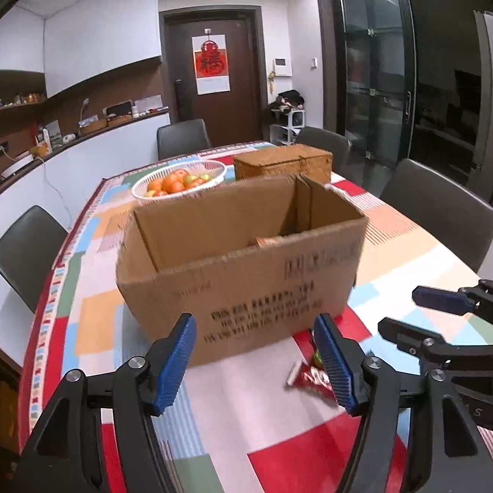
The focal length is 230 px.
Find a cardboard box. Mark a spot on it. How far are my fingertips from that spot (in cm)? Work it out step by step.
Where the fingertips would meet: at (254, 318), depth ≈ 13.1 cm
Cardboard box: at (191, 254), depth ≈ 32.1 cm
Ahead = object depth - fingertip depth = 32.1 - 13.1 = 19.0 cm
Right of the fingertips ≈ -8.9 cm
Down from the fingertips ≈ -4.0 cm
Total distance = √(ahead² + right² + down²) = √(19.0² + (-8.9)² + (-4.0)²) = 21.4 cm
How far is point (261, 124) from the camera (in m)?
2.13
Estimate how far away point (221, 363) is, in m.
0.26
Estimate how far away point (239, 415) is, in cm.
20.7
